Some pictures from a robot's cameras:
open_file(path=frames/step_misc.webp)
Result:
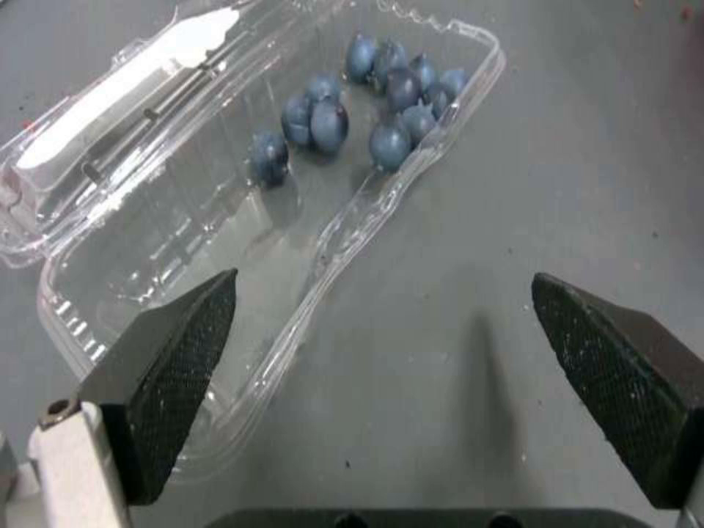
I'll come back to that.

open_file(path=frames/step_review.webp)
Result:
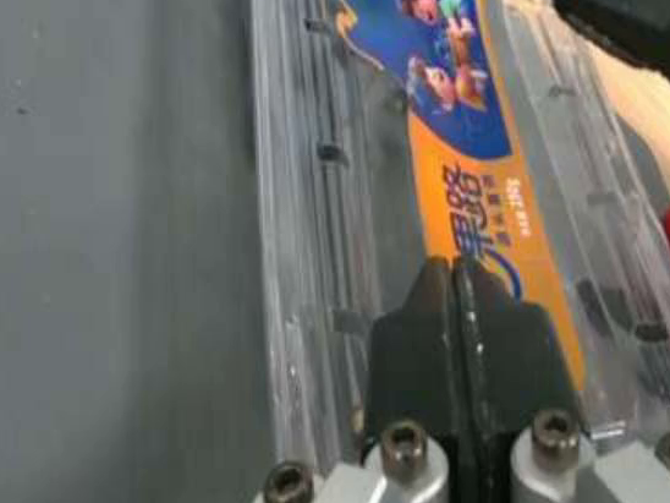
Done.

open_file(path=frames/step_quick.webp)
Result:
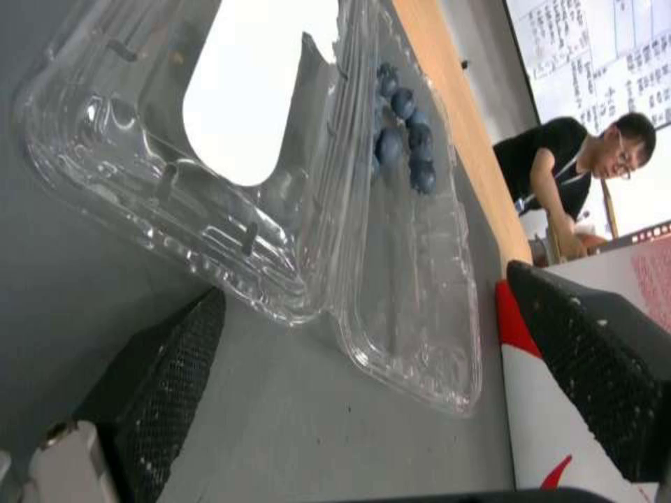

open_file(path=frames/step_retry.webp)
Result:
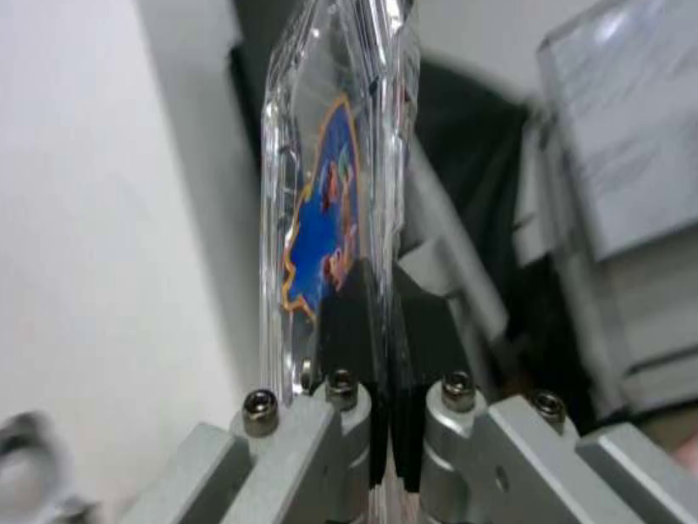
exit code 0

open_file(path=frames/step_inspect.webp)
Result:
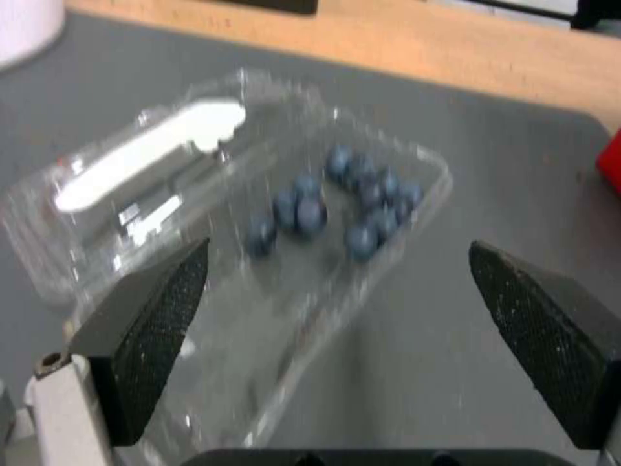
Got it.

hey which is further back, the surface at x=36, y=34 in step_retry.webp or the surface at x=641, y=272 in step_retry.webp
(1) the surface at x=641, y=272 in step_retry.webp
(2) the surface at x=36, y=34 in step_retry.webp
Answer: 1
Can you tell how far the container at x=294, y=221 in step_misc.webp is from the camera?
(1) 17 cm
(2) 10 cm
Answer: 1
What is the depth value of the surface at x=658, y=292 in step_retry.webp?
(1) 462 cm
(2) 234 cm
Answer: 2
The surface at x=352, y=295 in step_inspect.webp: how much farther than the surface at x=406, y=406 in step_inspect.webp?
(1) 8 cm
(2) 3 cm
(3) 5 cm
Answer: 2
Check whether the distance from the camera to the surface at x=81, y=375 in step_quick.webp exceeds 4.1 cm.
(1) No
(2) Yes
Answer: 2
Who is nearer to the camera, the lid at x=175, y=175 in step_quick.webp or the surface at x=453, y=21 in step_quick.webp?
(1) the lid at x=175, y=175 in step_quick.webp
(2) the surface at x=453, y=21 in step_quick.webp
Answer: 1
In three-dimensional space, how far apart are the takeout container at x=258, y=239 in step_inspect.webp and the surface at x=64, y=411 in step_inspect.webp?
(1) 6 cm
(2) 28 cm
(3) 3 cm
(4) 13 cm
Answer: 4
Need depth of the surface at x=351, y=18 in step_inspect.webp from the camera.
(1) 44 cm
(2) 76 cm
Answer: 1
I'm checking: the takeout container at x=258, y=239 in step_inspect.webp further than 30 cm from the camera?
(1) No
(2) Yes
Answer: 1
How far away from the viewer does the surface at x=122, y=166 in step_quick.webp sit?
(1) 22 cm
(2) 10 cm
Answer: 2
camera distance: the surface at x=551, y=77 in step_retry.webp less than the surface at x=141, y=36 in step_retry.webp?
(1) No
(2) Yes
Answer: 1
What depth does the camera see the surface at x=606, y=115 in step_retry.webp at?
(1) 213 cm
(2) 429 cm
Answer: 1
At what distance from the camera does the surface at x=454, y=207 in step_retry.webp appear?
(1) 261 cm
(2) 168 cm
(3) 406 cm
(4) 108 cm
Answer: 4
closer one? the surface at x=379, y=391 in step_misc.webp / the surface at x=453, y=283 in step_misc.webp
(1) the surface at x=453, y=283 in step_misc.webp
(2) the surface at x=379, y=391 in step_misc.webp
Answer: 2
